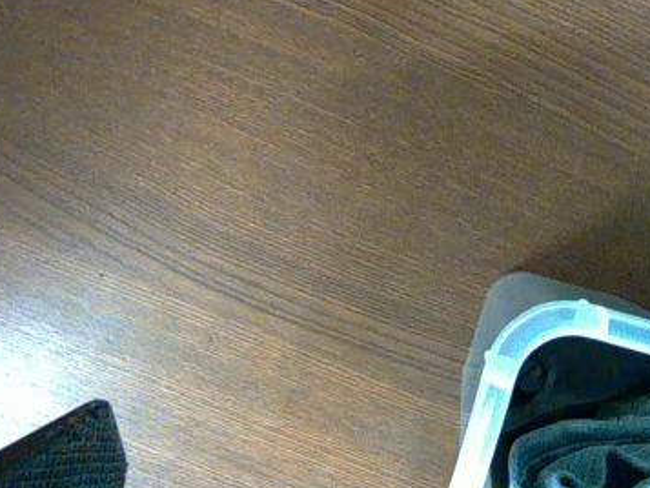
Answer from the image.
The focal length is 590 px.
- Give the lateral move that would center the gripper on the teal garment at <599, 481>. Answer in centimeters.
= 7 right
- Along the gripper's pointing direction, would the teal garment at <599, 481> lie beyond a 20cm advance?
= nope
